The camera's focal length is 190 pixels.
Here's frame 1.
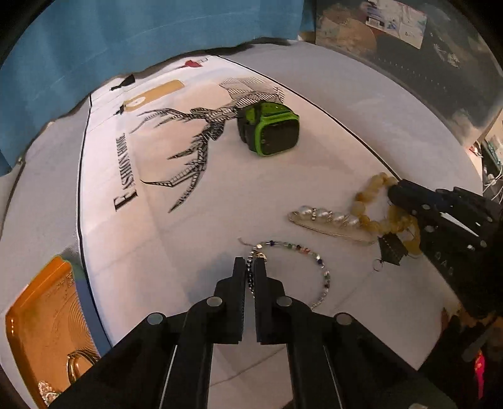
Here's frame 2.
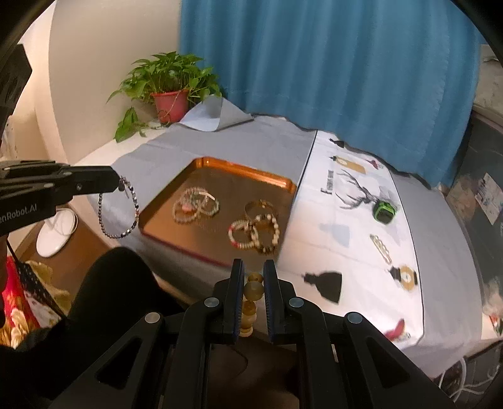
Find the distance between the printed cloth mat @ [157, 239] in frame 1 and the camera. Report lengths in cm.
13.8 centimeters

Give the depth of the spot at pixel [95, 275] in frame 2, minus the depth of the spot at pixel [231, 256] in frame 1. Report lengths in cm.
8.8 centimeters

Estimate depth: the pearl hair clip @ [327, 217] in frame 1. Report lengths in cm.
14.3 centimeters

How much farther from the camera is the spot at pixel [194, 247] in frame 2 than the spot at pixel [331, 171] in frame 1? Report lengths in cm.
12.6 centimeters

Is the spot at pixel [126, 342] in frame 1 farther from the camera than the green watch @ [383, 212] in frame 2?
no

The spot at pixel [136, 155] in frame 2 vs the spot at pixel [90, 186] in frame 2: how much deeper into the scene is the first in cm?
37.9 centimeters

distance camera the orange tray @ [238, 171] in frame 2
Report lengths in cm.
45.0 centimeters

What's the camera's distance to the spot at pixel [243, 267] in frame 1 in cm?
10.9 centimeters

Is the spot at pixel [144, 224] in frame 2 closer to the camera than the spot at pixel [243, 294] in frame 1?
no

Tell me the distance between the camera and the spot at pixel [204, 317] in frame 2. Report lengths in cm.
6.6 centimeters

